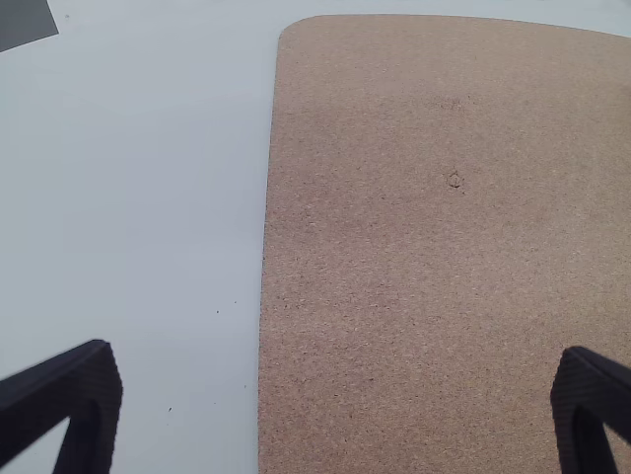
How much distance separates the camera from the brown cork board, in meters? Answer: About 0.333 m.
